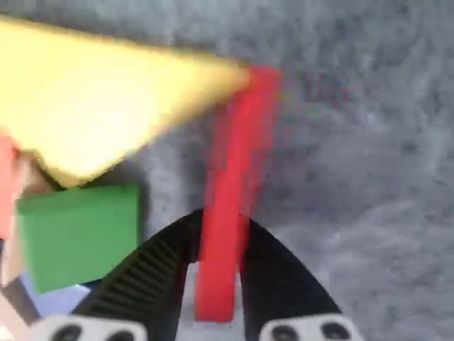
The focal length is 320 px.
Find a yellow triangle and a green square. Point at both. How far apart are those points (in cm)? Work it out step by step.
Yellow triangle: at (86, 99), depth ≈ 8.8 cm
Green square: at (78, 232), depth ≈ 10.2 cm
Offset in the image plane ≈ 4.0 cm
Depth offset = 10.2 − 8.8 = 1.4 cm
Straight-line distance = √(offset in the image plane² + depth offset²) = √(4.0² + 1.4²) = 4.2 cm
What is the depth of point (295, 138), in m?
0.103
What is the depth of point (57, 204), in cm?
9.8
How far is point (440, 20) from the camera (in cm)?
8.5
